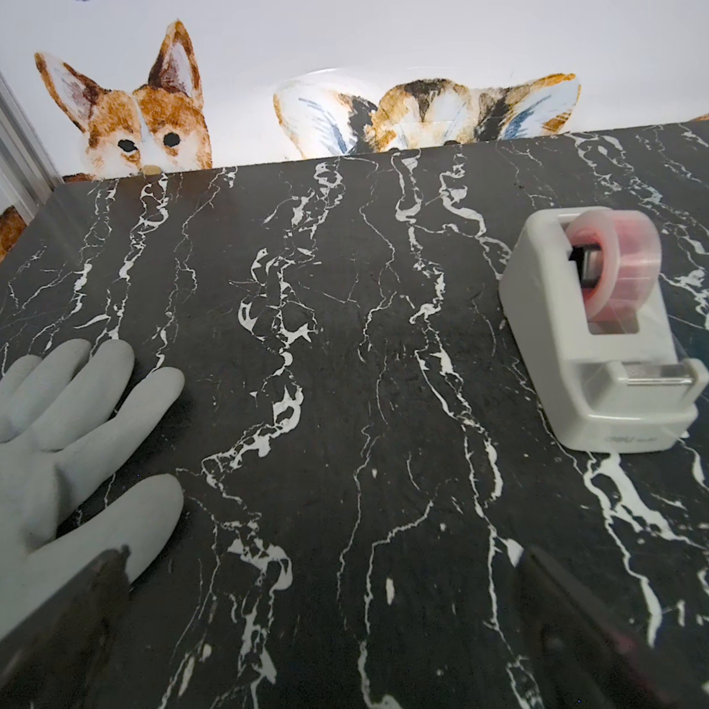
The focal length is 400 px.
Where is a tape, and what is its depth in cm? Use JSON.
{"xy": [617, 230], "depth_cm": 18.0}
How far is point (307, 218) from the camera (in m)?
0.324
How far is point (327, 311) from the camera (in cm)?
25.7
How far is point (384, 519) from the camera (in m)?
0.176
